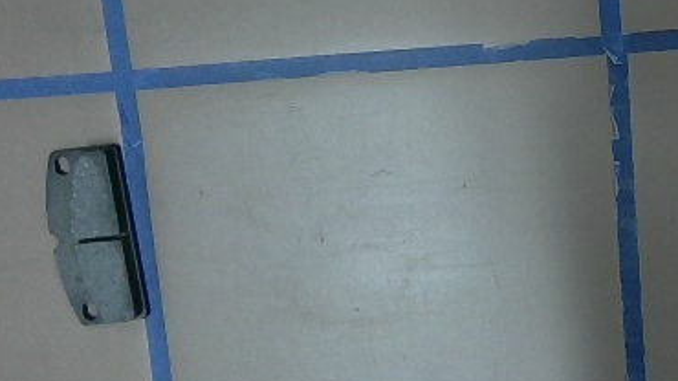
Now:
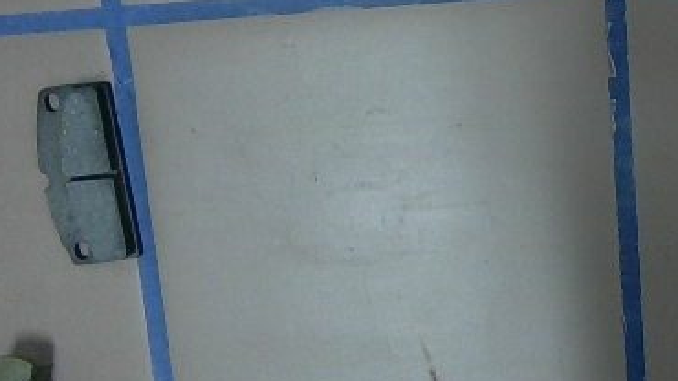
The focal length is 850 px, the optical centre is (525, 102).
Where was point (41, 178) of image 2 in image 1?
[50, 239]
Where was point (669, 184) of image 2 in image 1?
[672, 245]
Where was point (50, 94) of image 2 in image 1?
[60, 157]
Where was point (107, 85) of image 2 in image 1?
[116, 147]
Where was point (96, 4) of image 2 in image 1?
[106, 68]
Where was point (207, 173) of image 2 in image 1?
[215, 234]
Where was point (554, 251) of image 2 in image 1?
[558, 312]
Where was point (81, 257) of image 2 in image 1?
[89, 318]
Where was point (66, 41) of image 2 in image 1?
[77, 104]
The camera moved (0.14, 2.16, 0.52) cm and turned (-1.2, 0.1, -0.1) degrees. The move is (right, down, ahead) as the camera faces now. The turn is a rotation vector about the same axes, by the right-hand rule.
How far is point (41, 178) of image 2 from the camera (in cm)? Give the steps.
Match in image 1: (50, 239)
Lens distortion: small
With the camera's turn undone = (50, 239) rotated by (1.2, -0.1, 0.1) degrees = (49, 220)
Disparity in y = 220 − 178 = 42 px
Pixels from centre = 220 − 102 = 118 px
Depth = (focal length × move down − pixels from centre × move ahead) ÷ disparity = (850 × 2.16 − 118 × 0.52) ÷ 42 = (1836 − 61.36) ÷ 42 = 1774.64 ÷ 42 = 42.3 cm
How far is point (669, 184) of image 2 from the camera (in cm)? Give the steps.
Match in image 1: (672, 245)
Lens distortion: small
With the camera's turn undone = (672, 245) rotated by (1.2, -0.1, 0.1) degrees = (670, 227)
Disparity in y = 227 − 184 = 43 px
Pixels from centre = 227 − 102 = 125 px
Depth = (focal length × move down − pixels from centre × move ahead) ÷ disparity = (850 × 2.16 − 125 × 0.52) ÷ 43 = (1836 − 65) ÷ 43 = 1771 ÷ 43 = 41.2 cm
